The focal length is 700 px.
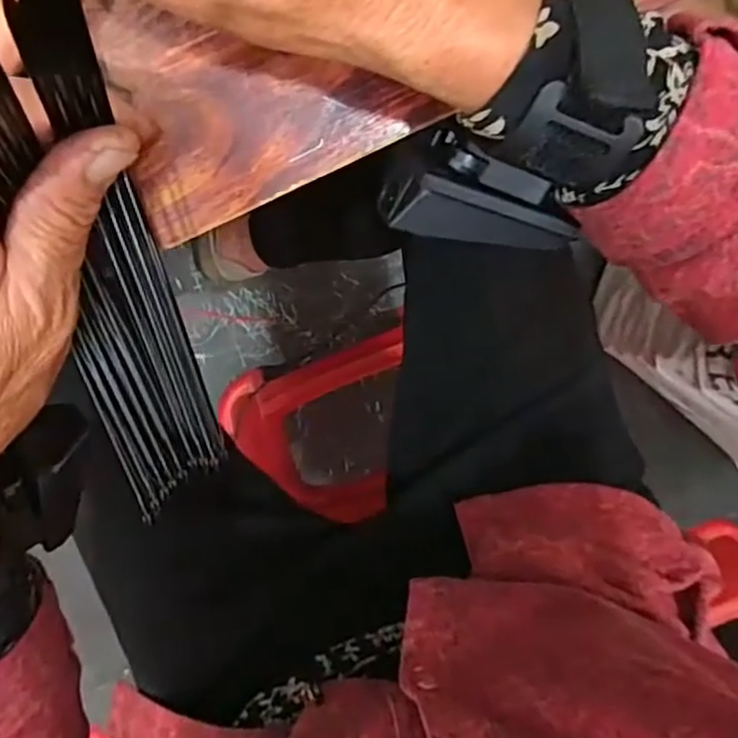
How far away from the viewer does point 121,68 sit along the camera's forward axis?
21.8 centimetres

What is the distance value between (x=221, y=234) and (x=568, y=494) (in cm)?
56.5

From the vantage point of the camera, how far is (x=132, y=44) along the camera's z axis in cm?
21.7

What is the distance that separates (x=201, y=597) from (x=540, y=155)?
40.6 cm

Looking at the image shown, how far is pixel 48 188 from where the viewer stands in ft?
0.60

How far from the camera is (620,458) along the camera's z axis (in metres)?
0.55

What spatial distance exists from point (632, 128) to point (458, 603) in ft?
0.89

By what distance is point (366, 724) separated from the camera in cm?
33.8

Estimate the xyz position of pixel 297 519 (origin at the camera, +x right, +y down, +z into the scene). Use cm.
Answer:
(-5.6, 10.5, 53.3)

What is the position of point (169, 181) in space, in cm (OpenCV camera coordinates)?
(-7.0, -6.6, 23.2)

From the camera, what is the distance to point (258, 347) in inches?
40.18

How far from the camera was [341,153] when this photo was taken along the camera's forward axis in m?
0.24

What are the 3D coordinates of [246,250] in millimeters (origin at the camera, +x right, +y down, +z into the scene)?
(-162, -159, 889)

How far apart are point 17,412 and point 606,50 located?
19.9 centimetres

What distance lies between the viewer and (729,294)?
0.829ft

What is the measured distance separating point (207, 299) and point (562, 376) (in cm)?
62.1

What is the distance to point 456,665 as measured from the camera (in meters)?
0.37

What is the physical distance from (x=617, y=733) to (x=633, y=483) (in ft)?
1.01
